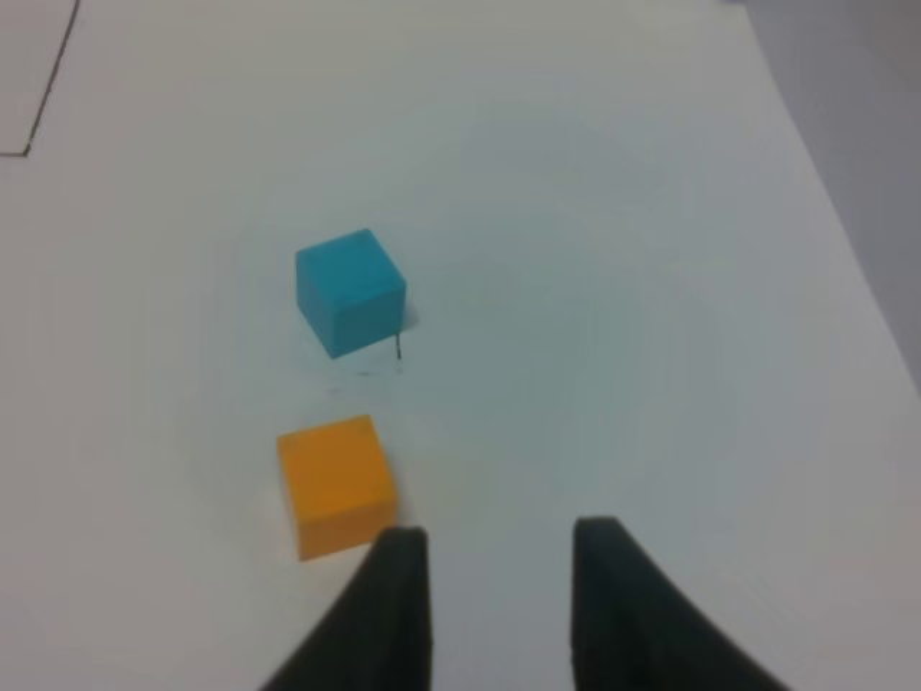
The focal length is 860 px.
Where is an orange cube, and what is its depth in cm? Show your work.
Pixel: (334, 482)
Edge pixels: (324, 426), (353, 546)
Size in the image = √((353 − 324)² + (546 − 426)²) = 123 px
Physical size ≈ 5.2 cm
Distance = focal length × physical size ÷ size in the image = 860 × 5.2 ÷ 123 = 36.4 cm
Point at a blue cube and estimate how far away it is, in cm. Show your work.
Pixel: (350, 290)
Edge pixels: (333, 239), (369, 345)
Size in the image = √((369 − 333)² + (345 − 239)²) = 112 px
Physical size ≈ 5.6 cm
Distance = focal length × physical size ÷ size in the image = 860 × 5.6 ÷ 112 = 43.0 cm
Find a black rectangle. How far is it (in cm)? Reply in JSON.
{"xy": [43, 102], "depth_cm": 53.1}
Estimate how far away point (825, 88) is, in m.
0.574
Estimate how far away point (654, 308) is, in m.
0.480
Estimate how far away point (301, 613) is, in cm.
35.5
